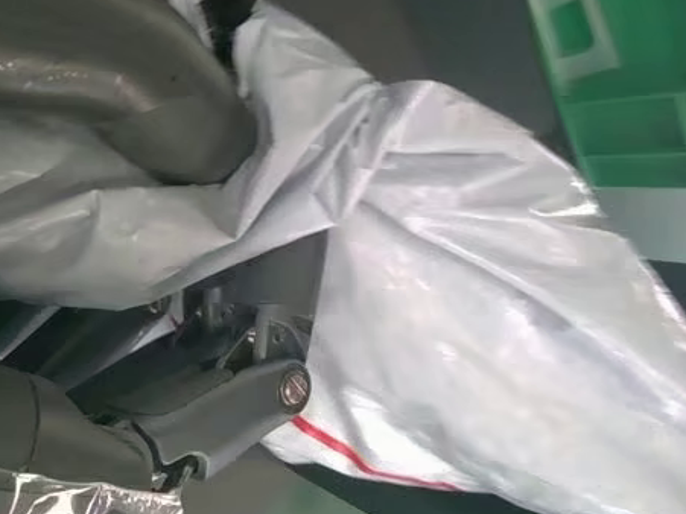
In camera coordinates, the spot at pixel (263,487) has a depth of 13.8 inches.
In camera coordinates, the spot at pixel (411,50) has a depth of 14.9 inches.
The depth of the spot at pixel (676,31) is 17.9 inches.
The spot at pixel (411,50) and the spot at pixel (499,29) sit about 3.3 inches from each other.
Measured from the camera, the spot at pixel (499,29) is 17.0 inches away.
The distance between the lens and the spot at pixel (400,20) is 14.5 inches.
